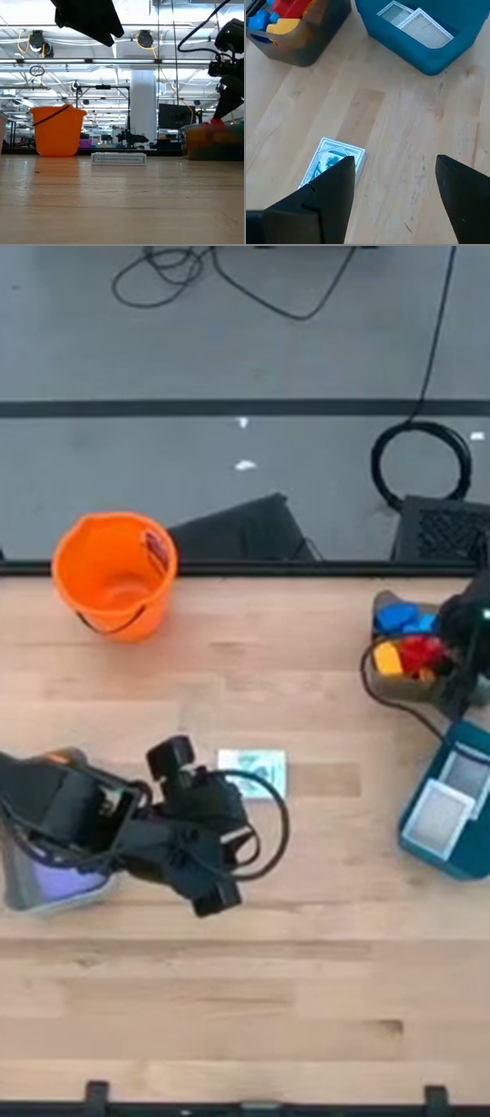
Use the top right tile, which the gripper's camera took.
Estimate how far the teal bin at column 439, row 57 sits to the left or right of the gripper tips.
0.080 metres right.

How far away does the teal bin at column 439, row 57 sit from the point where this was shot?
0.301 metres.

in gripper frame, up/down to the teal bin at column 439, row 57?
0.038 metres up.

